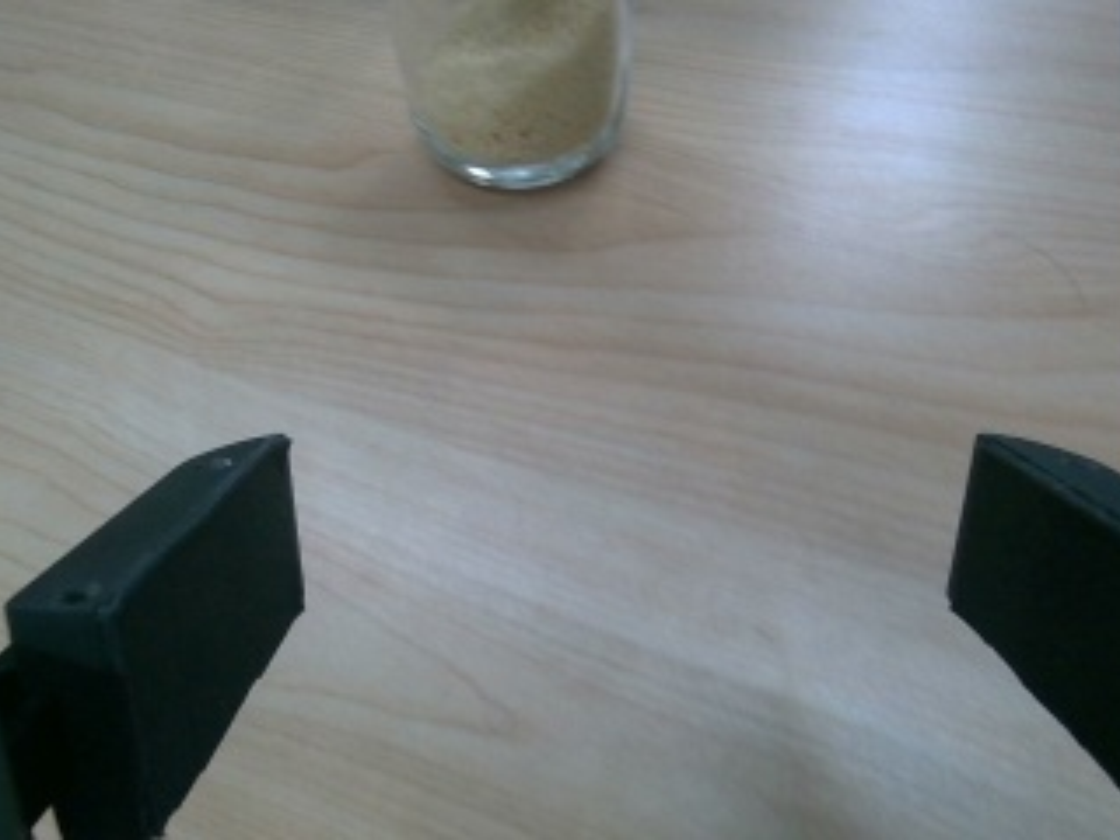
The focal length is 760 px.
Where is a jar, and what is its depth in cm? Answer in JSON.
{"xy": [516, 64], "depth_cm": 17.5}
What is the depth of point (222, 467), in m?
0.08
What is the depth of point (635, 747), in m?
0.13
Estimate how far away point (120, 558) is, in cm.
6.6
